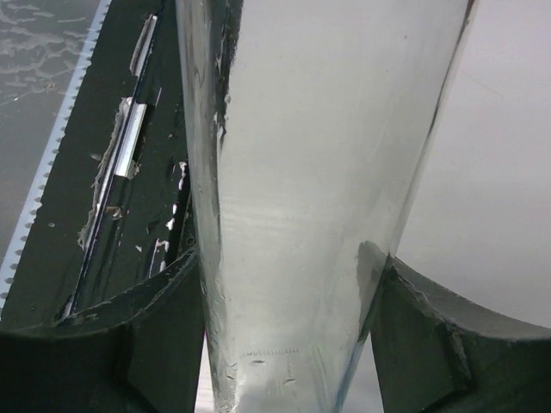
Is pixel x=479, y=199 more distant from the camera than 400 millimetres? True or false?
False
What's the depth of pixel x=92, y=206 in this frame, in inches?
Around 11.7 inches.
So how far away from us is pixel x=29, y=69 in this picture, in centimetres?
Around 35.7 centimetres.
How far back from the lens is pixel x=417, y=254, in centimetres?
It's about 25.3 centimetres away.
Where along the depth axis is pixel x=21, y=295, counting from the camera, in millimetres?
278 millimetres, roughly.
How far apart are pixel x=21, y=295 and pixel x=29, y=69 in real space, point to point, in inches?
Close to 8.4 inches.
